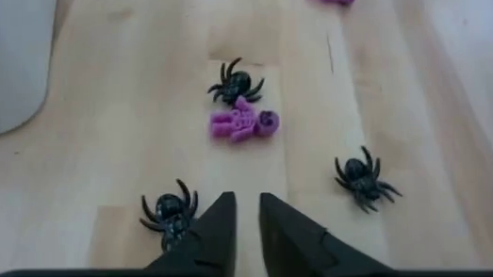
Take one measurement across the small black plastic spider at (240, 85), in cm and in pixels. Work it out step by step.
Physical size ≈ 2.5 cm
Endpoints: (221, 76), (260, 96)
Size in the image = sqrt((260 - 221)^2 + (96 - 76)^2) = 44 px
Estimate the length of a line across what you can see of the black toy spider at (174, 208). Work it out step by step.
Physical size ≈ 2.6 cm
Endpoints: (149, 228), (196, 192)
Size in the image = sqrt((196 - 149)^2 + (228 - 192)^2) = 59 px
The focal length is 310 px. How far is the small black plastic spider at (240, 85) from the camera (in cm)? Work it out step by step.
Depth = focal length * physical size / size in the image = 310 * 2.5 / 44 = 17.6 cm
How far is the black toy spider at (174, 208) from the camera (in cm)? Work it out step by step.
Depth = focal length * physical size / size in the image = 310 * 2.6 / 59 = 13.7 cm
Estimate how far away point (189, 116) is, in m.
0.161
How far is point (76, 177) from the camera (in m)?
0.140
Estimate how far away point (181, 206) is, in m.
0.137
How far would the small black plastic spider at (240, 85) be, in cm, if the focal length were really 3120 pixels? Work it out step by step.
Depth = focal length * physical size / size in the image = 3120 * 2.5 / 44 = 177.3 cm
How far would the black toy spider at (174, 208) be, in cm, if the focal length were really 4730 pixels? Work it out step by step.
Depth = focal length * physical size / size in the image = 4730 * 2.6 / 59 = 208.4 cm
